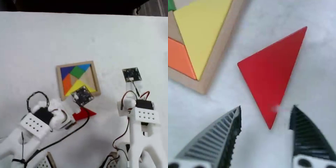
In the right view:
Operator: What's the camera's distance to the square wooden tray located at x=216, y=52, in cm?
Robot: 15.6 cm
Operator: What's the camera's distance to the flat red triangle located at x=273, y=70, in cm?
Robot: 14.7 cm
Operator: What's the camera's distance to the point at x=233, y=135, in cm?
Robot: 10.3 cm
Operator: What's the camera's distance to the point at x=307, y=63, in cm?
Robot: 14.3 cm
